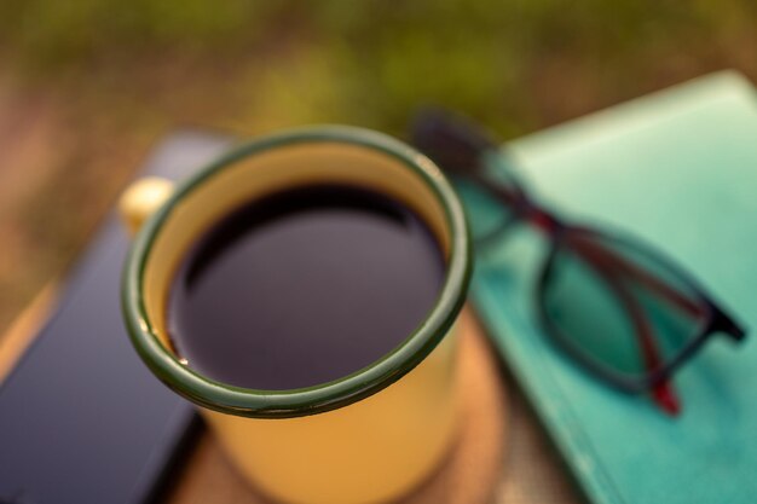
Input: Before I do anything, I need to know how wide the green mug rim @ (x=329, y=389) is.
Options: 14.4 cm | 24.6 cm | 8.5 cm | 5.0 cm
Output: 8.5 cm
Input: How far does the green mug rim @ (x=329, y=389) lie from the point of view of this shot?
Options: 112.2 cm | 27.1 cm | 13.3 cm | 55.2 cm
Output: 27.1 cm
